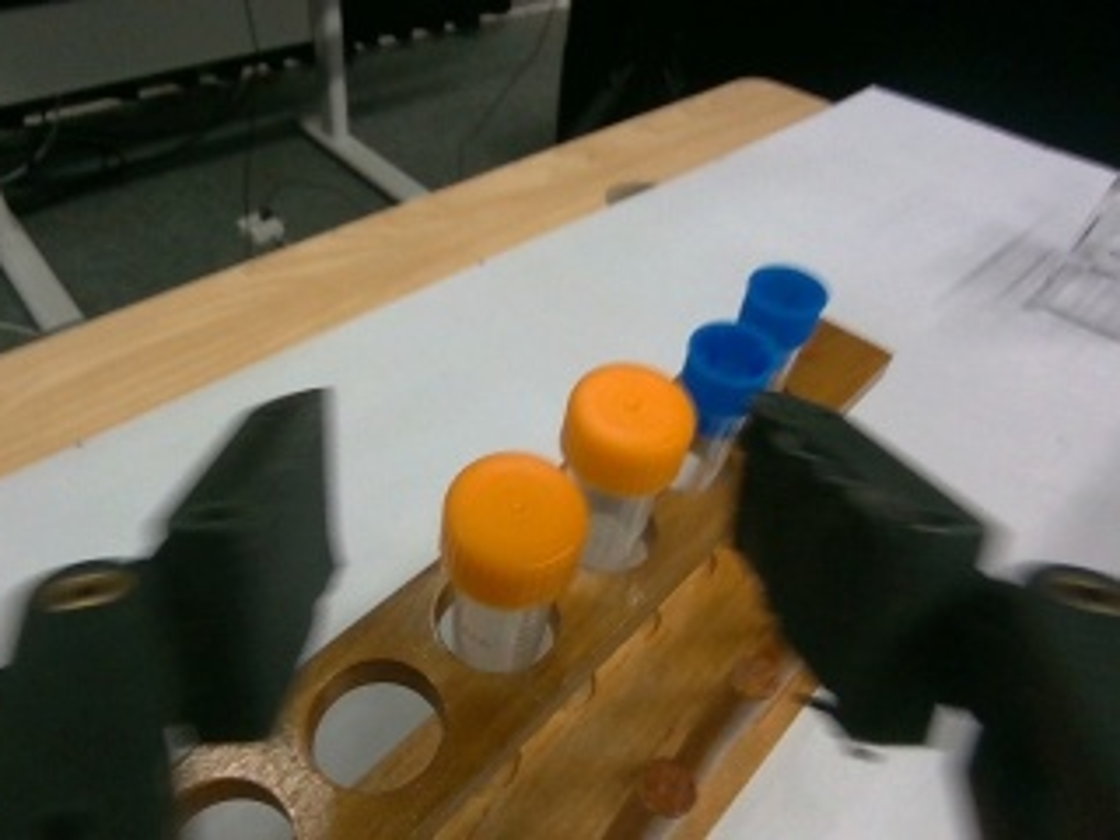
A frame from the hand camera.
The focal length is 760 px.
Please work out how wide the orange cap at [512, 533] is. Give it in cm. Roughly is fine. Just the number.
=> 2
